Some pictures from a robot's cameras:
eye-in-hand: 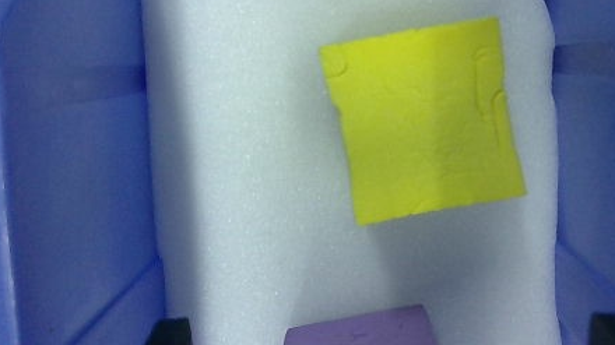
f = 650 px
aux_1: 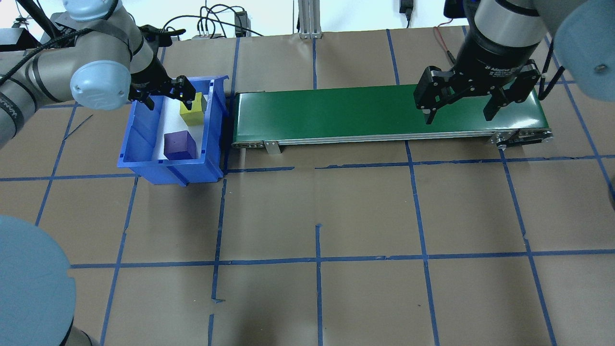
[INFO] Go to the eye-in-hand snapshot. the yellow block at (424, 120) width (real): 2.2 inches.
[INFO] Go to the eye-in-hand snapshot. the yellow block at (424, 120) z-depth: 8.4 inches.
